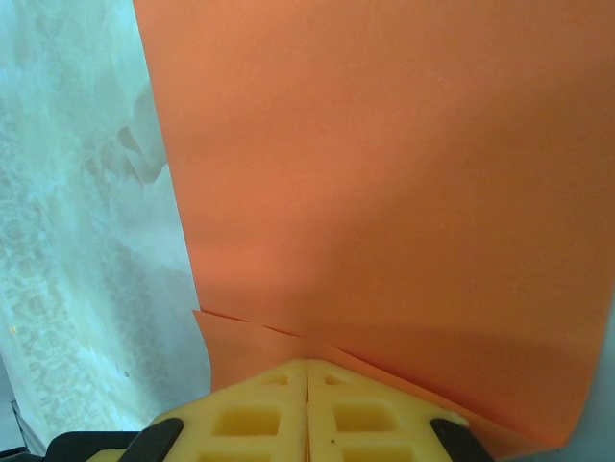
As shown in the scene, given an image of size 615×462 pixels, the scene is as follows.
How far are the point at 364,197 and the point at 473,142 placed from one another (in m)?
0.02

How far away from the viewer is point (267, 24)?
0.08 metres

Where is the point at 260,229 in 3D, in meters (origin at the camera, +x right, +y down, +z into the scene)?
(-0.012, -0.001, 0.093)

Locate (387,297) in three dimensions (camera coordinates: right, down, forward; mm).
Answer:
(16, 12, 74)

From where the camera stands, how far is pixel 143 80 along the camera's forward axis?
0.364 ft

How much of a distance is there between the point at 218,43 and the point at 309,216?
0.149 ft

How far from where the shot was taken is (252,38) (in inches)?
3.12

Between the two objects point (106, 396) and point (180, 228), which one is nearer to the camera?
point (180, 228)

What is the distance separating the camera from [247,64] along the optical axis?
82 mm

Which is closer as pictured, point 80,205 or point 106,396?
point 80,205

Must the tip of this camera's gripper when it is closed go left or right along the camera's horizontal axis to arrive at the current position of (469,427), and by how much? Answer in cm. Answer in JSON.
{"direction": "right", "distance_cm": 2.9}

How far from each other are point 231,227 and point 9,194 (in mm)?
234

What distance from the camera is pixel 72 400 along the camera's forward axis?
0.28 m

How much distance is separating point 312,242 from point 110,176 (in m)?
0.10

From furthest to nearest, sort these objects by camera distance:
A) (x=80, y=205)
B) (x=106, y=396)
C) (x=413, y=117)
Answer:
1. (x=106, y=396)
2. (x=80, y=205)
3. (x=413, y=117)

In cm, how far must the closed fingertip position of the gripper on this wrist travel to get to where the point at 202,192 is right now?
5.7

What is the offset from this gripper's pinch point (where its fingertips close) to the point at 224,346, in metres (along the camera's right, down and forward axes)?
(-0.026, -0.001, 0.023)

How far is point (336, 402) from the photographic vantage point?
6.9cm

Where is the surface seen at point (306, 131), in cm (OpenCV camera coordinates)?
(0.0, -2.1, 7.6)

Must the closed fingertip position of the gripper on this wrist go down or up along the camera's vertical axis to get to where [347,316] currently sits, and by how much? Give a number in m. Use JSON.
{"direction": "up", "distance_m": 0.018}

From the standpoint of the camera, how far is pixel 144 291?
146mm

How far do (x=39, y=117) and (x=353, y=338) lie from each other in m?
0.18

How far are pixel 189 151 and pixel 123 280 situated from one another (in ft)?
0.27

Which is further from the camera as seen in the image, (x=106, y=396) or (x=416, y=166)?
(x=106, y=396)

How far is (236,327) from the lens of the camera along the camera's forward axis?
0.11 metres

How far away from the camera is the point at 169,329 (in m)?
0.14

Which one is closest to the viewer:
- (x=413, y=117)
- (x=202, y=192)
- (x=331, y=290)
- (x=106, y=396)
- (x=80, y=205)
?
(x=413, y=117)
